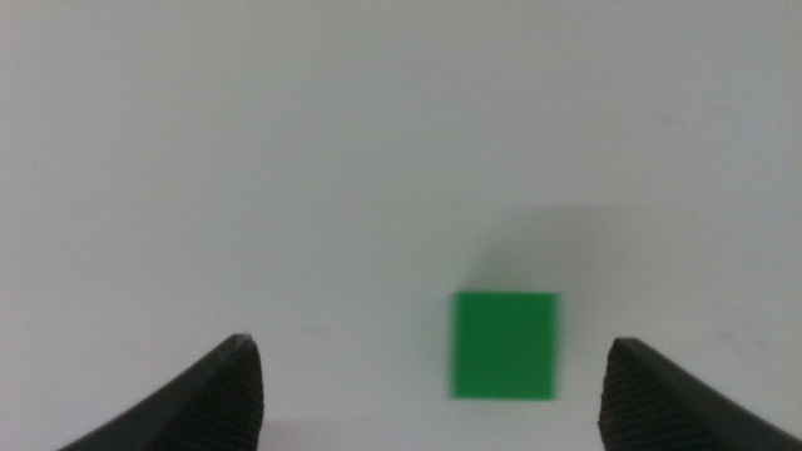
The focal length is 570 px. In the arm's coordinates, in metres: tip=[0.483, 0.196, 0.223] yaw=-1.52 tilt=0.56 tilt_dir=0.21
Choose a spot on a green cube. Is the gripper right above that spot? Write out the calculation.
Green cube: at (504, 345)
Going straight down, the gripper lands at: (449, 352)
Offset right in the picture ≈ 0.027 m
Offset up in the picture ≈ 0.006 m
Picture right, in the arm's axes = (cos(yaw), sin(yaw)) = (cos(-1.52), sin(-1.52)) = (0.051, -0.999)
Picture up, in the arm's axes = (-sin(yaw), cos(yaw)) = (0.999, 0.051)
Move = offset right * picture right + offset up * picture up = 0.027 * (0.051, -0.999) + 0.006 * (0.999, 0.051) = (0.007, -0.027) m
Target = tip + move = (0.483, 0.196) + (0.007, -0.027) = (0.490, 0.169) m
Distance to move = sqrt(0.007^2 + (-0.027)^2) = 0.028 m
Lined up (within 0.02 m)? 0.028 >= 0.02, so no
